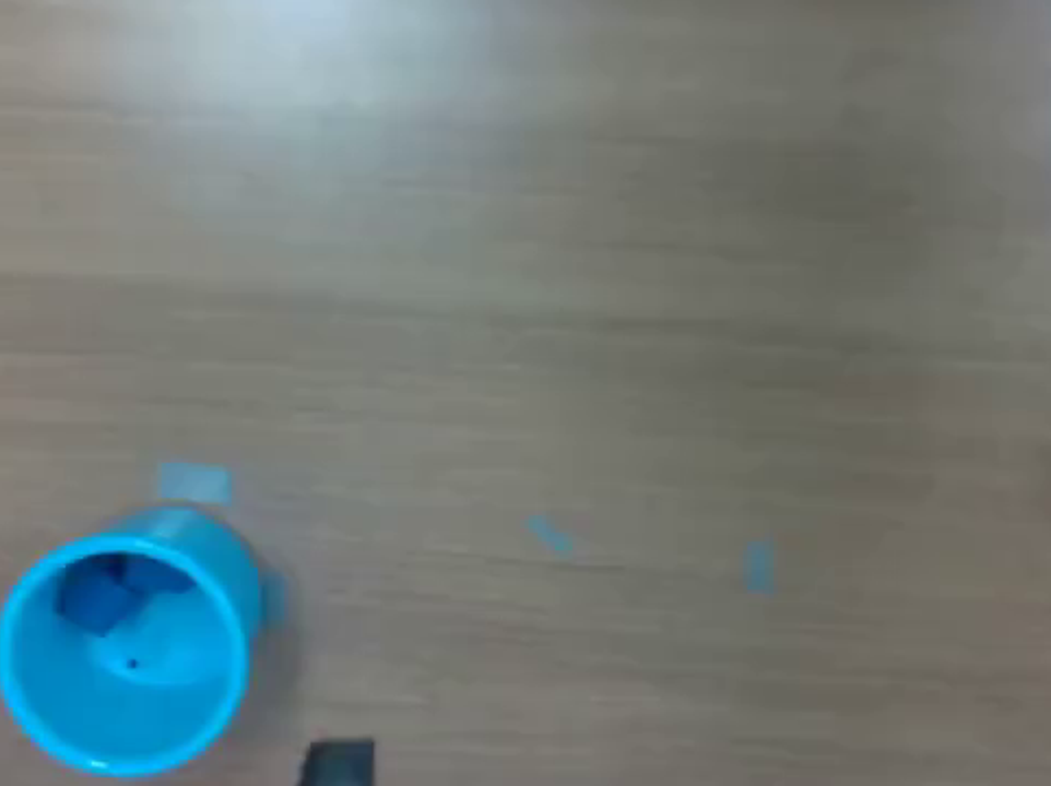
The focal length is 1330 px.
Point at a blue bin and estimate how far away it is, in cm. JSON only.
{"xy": [127, 632], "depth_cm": 59.9}
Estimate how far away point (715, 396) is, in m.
0.582
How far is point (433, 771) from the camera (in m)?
0.612
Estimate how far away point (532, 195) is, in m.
0.572
